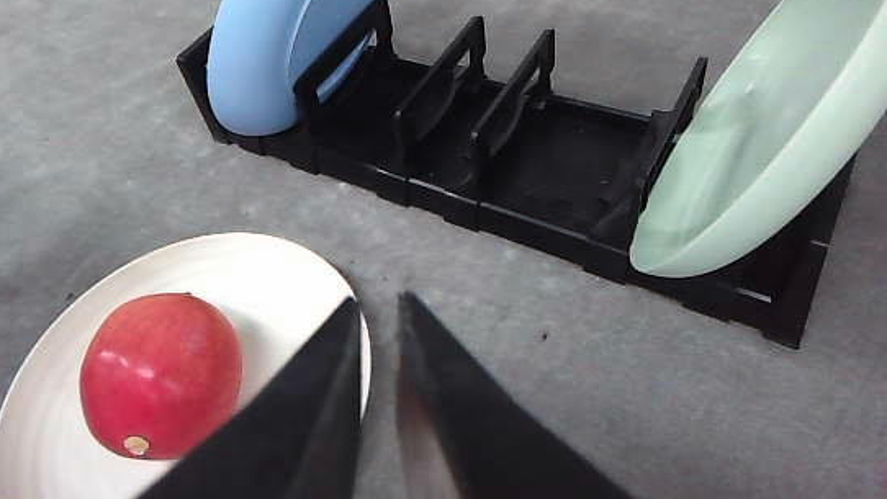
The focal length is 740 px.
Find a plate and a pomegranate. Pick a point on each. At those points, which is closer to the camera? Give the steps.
Plate: pixel (277, 292), depth: about 44.1 cm
Pomegranate: pixel (161, 367), depth: about 34.6 cm
Compare the depths: 34.6 < 44.1
Closer: pomegranate
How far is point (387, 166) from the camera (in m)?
0.478
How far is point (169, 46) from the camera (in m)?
0.677
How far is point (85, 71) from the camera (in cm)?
67.4
